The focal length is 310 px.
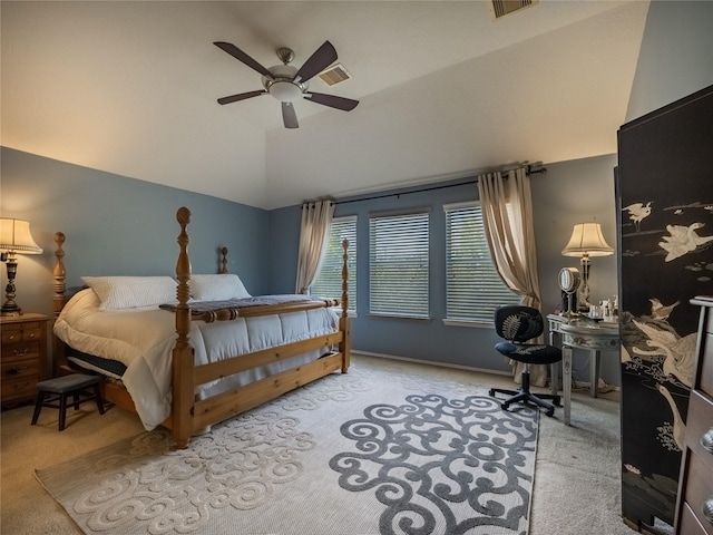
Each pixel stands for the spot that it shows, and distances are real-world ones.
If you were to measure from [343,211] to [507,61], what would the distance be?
2762 mm

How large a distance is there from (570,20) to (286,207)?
14.0ft

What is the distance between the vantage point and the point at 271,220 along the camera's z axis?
18.3ft

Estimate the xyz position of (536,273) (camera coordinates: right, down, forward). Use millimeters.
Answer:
(1962, 67, 3371)

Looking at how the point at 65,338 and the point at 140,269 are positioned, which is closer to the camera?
the point at 65,338

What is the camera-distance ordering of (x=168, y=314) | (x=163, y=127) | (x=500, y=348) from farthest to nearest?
(x=163, y=127) > (x=500, y=348) > (x=168, y=314)

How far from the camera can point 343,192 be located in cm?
468

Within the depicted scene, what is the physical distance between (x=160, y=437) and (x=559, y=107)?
4314mm

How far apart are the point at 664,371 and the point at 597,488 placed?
0.82 meters

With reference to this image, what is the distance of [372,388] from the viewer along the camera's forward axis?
3.14m

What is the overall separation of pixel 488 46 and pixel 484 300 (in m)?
2.57

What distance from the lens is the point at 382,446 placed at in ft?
6.75

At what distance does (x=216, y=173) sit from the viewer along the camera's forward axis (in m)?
4.38

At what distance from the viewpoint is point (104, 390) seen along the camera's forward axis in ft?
8.45

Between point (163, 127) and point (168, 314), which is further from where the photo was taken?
point (163, 127)

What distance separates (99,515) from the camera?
145 centimetres

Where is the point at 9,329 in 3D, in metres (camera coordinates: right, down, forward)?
(-2.93, 0.52, 2.61)

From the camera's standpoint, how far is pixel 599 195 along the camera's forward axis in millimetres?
3174

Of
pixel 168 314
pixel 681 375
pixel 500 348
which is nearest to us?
pixel 681 375

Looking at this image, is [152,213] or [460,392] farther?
[152,213]

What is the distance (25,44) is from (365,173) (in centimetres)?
327

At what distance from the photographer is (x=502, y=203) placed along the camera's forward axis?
3504 millimetres

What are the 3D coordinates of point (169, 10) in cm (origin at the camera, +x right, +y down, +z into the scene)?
(-136, -187, 225)
